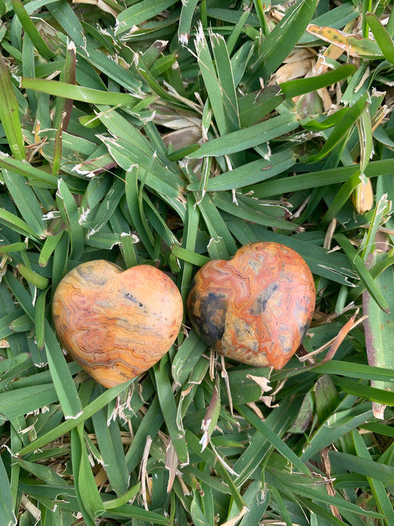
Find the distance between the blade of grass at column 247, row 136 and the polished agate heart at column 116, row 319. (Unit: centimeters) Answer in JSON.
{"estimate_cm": 8}
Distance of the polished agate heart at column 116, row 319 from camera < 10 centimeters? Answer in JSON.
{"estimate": false}
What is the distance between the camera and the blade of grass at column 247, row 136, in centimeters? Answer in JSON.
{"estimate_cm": 22}
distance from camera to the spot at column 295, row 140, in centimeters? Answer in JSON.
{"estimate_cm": 22}
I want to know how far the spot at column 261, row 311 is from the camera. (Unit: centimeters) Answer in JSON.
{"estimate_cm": 20}
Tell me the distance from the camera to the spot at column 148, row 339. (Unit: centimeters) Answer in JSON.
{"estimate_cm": 20}
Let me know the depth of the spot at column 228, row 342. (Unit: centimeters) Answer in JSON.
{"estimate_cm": 21}
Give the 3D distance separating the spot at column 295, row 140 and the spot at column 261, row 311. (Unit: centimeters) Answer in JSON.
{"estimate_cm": 7}
